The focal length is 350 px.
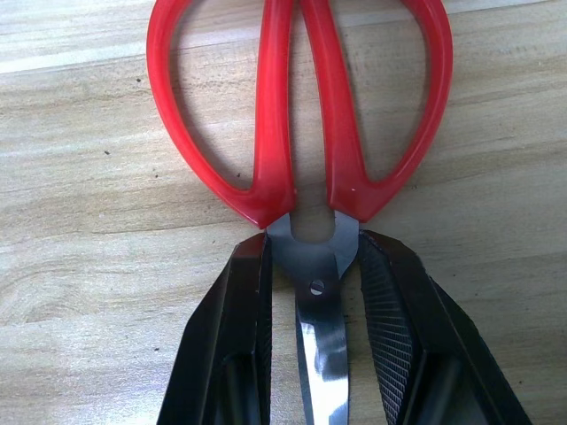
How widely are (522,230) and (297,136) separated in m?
0.071

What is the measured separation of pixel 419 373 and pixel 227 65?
0.322ft

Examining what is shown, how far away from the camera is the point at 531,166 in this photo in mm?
103

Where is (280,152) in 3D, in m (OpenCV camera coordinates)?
(-0.001, -0.018, 0.100)

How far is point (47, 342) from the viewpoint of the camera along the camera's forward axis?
0.103 meters

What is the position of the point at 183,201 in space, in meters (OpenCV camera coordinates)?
(-0.030, -0.004, 0.106)

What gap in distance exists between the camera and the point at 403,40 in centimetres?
10.8

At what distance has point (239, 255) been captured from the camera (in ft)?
0.256

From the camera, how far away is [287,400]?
97 mm

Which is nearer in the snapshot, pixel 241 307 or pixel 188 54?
pixel 241 307

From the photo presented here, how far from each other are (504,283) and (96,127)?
5.17 inches

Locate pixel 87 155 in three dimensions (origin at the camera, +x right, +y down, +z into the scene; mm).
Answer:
(-61, -19, 109)

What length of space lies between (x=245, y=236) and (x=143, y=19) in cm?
7.8

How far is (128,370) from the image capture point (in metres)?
0.101

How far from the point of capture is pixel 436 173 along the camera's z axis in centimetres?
10.3

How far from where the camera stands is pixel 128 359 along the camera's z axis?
0.102 m

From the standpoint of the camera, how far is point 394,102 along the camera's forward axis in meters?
0.106

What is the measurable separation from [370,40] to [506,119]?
0.157 feet

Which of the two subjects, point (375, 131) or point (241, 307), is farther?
point (375, 131)

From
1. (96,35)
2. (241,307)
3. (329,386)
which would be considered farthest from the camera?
(96,35)

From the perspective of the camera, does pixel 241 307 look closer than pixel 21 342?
Yes

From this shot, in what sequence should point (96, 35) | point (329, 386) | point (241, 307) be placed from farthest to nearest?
point (96, 35), point (329, 386), point (241, 307)

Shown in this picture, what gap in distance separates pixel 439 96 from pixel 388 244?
51mm
